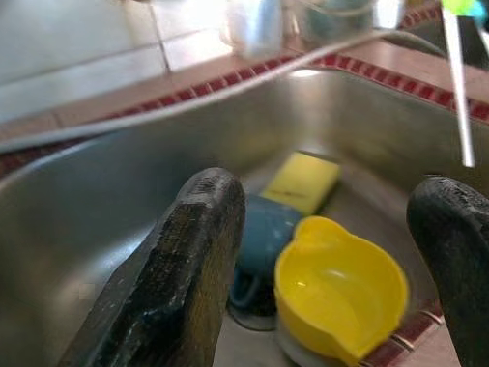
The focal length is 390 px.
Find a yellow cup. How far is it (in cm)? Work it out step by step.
Pixel: (340, 291)
Endpoints: (295, 363), (368, 241)
Size in pixels = √((368 − 295)² + (363 − 241)²) = 142 px
Real size ≈ 11.8 cm
Depth = focal length × real size / size in pixels = 390 × 11.8 / 142 = 32.4 cm
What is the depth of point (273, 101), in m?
0.47
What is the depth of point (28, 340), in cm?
29.4
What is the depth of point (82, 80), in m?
0.42
